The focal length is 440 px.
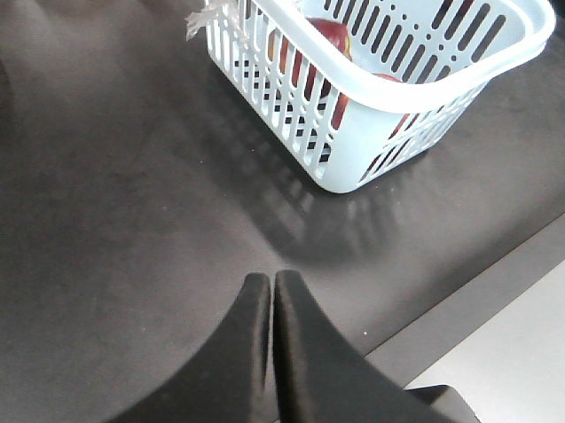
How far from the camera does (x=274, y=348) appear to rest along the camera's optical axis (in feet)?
0.365

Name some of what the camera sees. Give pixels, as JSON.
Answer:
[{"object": "basket", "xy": [426, 78]}]

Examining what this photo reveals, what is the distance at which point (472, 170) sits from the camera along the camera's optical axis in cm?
43.5

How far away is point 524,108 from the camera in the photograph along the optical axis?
49.4 cm

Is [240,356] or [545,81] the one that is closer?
[240,356]

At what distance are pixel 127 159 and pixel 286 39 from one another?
6.79 inches

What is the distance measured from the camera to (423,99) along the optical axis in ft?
0.860

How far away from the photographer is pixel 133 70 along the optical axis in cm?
44.3

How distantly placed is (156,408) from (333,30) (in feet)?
1.311

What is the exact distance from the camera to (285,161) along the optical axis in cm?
40.8

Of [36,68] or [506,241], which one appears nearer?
[506,241]

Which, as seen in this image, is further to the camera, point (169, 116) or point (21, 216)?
point (169, 116)

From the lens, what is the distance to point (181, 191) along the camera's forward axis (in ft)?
1.230

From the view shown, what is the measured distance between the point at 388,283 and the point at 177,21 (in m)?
0.368

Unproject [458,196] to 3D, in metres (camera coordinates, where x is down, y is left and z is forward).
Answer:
(-0.014, -0.164, 0.415)

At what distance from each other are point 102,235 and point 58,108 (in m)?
0.146

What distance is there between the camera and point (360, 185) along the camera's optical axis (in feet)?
1.281

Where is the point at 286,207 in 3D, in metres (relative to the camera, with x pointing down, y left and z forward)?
(-0.003, -0.003, 0.382)
